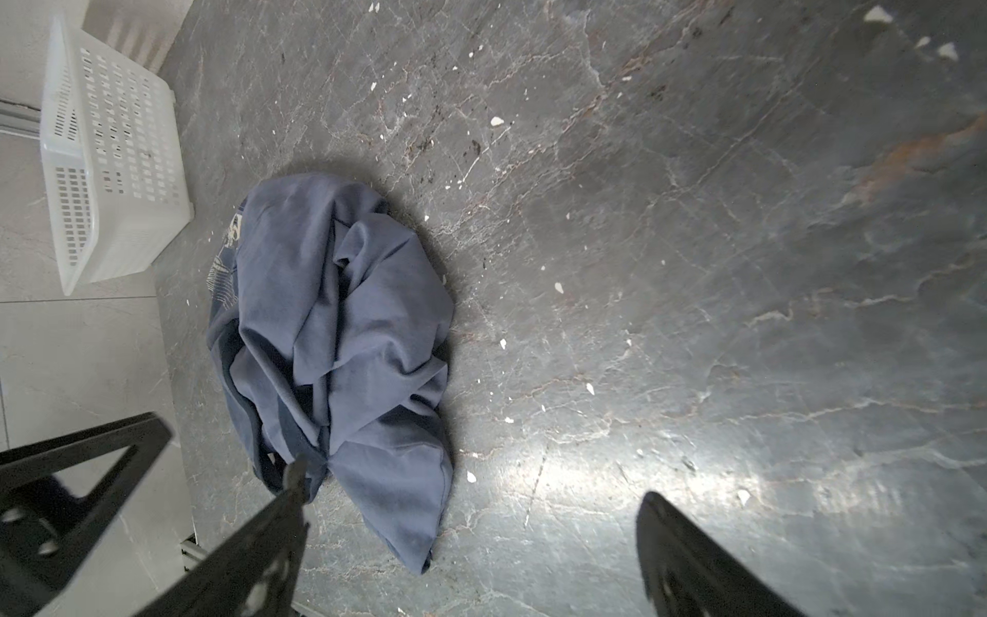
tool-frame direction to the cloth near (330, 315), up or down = down
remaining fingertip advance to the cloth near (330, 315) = 163 mm
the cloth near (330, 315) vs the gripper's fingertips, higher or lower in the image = higher
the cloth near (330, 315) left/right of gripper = left
